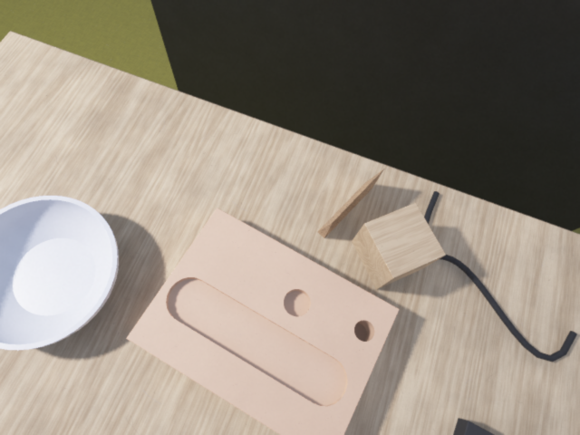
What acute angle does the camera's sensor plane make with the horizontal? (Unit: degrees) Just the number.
21

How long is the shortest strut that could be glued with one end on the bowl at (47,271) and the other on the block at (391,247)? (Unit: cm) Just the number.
23

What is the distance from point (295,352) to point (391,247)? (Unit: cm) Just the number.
13

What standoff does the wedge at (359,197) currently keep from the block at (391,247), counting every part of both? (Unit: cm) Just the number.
2

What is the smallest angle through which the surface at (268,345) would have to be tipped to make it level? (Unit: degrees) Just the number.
0

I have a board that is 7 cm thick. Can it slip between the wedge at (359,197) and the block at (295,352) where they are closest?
no

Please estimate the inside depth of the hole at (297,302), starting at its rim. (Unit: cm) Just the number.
1

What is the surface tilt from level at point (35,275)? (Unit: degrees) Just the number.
0

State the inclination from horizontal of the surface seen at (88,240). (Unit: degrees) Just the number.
32

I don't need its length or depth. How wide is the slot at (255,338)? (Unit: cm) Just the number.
4

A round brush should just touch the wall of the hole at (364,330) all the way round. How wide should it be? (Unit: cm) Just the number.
2

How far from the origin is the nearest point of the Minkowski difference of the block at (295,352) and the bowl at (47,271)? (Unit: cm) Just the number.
3

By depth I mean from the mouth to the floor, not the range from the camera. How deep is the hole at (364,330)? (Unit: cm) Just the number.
3

